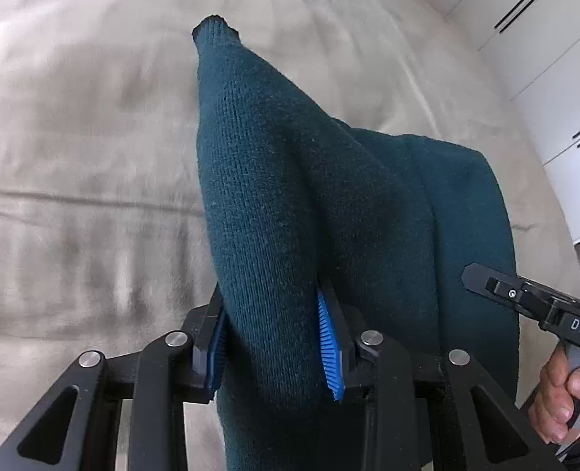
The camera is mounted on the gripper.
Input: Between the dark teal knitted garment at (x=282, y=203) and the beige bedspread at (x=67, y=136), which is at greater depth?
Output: the beige bedspread
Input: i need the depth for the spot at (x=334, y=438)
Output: 10.0 cm
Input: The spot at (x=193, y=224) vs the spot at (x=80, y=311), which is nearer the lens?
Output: the spot at (x=80, y=311)
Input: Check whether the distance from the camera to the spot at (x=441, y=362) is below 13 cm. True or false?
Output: true
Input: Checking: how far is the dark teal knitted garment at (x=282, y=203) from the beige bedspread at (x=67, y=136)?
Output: 17.6 cm
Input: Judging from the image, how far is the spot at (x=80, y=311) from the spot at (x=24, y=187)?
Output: 9.4 cm
